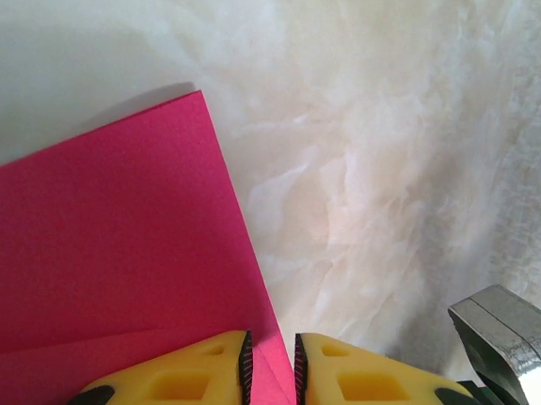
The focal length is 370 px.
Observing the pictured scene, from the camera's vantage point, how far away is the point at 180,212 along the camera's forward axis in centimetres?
7.5

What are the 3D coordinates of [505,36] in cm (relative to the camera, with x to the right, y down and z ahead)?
(11.7, -8.3, 18.6)

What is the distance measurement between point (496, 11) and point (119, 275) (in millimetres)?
197

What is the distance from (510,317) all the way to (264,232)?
0.330ft

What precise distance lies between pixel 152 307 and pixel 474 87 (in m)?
0.170

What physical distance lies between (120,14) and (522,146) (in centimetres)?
26.5

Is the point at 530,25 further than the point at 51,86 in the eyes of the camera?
Yes

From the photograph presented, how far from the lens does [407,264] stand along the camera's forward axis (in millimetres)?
155

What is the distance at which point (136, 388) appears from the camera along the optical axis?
6.3 centimetres

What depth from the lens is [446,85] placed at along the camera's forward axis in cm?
15.0

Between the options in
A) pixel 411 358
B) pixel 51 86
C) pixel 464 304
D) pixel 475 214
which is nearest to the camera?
pixel 51 86

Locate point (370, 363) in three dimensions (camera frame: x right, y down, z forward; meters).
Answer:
(0.020, 0.032, 0.072)

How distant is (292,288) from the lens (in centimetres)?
10.5

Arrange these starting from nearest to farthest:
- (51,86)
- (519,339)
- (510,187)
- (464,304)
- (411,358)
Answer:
(51,86), (519,339), (464,304), (411,358), (510,187)

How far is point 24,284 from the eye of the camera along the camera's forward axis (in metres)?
0.058

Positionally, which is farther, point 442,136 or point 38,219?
point 442,136

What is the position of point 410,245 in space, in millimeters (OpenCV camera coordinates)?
(58, 18, 153)

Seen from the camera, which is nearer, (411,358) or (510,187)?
(411,358)

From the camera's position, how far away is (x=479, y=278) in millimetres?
231

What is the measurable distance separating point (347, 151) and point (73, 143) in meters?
0.076

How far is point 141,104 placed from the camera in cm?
6.7

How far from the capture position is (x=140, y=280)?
71 mm
